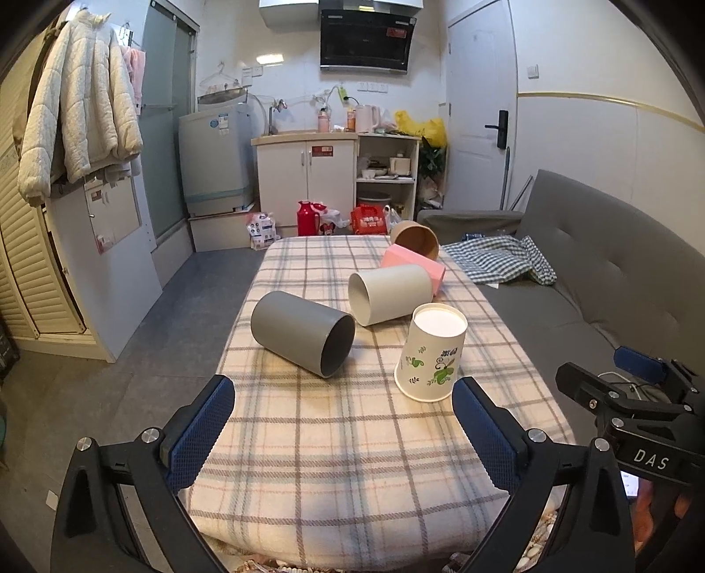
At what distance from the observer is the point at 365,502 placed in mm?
172

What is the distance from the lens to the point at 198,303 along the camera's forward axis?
1.324 metres

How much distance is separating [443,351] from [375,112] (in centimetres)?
208.8

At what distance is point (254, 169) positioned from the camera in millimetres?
1909

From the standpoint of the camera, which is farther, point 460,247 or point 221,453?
point 460,247

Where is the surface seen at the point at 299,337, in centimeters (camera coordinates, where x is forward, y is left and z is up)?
(26.3, 4.2, -3.5)

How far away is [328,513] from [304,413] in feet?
0.344

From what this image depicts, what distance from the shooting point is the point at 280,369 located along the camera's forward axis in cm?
29.8

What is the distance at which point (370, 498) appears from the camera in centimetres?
17.5

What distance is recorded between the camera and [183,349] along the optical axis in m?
1.027

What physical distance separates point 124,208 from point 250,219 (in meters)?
0.964

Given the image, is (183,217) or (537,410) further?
(183,217)

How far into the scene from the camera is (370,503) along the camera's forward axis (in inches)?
6.75

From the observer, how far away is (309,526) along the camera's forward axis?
0.501ft

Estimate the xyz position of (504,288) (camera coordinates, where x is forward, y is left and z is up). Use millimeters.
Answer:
(837, -576, 46)

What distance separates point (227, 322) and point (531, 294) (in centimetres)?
129.4

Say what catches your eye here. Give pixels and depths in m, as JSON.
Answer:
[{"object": "plaid-covered table", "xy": [353, 441], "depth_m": 0.225}, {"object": "grey cup", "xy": [303, 334], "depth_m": 0.263}, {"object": "brown cup", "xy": [417, 240], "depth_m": 0.521}, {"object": "washing machine", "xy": [216, 159], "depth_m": 1.559}, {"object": "white cup", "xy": [390, 294], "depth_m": 0.328}]

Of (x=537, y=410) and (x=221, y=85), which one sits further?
(x=221, y=85)
